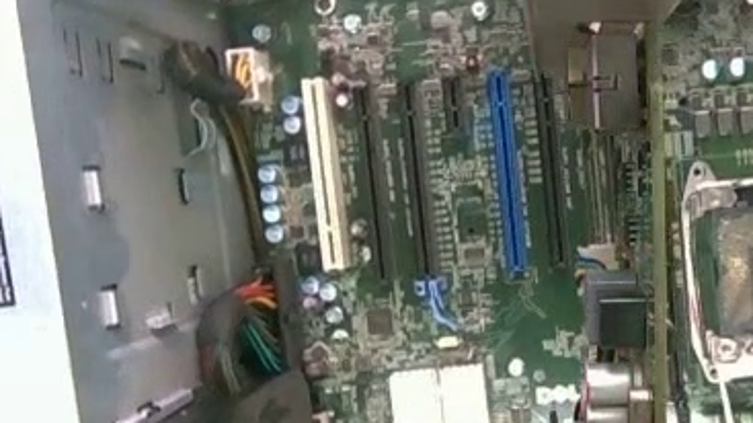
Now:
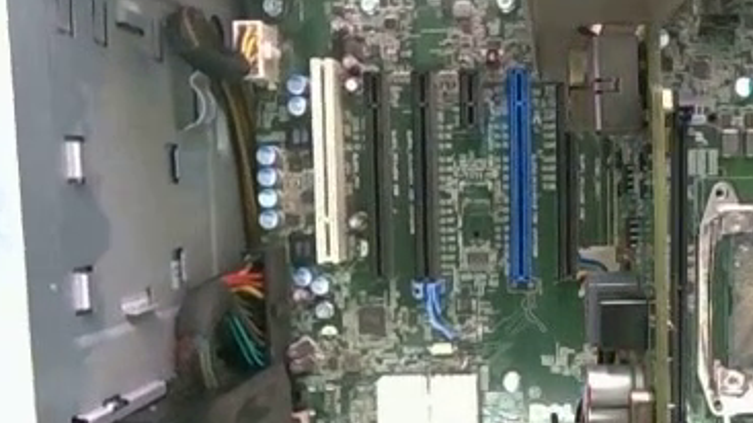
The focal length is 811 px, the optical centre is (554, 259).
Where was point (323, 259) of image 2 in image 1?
[328, 267]
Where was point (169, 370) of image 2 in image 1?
[194, 379]
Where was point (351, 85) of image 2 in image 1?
[342, 100]
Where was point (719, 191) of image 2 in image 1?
[696, 171]
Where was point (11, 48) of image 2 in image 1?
[30, 89]
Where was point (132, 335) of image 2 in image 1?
[158, 347]
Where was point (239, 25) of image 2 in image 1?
[231, 54]
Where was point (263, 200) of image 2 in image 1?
[268, 215]
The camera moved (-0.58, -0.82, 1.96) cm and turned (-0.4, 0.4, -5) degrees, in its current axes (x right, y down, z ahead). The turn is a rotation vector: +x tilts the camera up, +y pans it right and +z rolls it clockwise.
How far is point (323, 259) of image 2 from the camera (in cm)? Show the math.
Match in image 1: (328, 267)
Lens distortion: small
Without the rotation = (328, 267) rotated by (0.4, -0.4, 5) degrees = (322, 241)
Disparity in y = 241 - 259 = -18 px
Pixels from centre = 241 - 259 = -18 px
Depth = (focal length * move down - pixels from centre * move ahead) / disparity = (811 * (-0.82) - (-18) * 1.96) / (-18) = (-665.02 - (-35.28)) / (-18) = -629.74 / (-18) = 35.0 cm
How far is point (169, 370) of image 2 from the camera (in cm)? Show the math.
Match in image 1: (194, 379)
Lens distortion: small
Without the rotation = (194, 379) rotated by (0.4, -0.4, 5) degrees = (179, 341)
Disparity in y = 341 - 370 = -29 px
Pixels from centre = 341 - 259 = 82 px
Depth = (focal length * move down - pixels from centre * move ahead) / disparity = (811 * (-0.82) - 82 * 1.96) / (-29) = (-665.02 - 160.72) / (-29) = -825.74 / (-29) = 28.5 cm
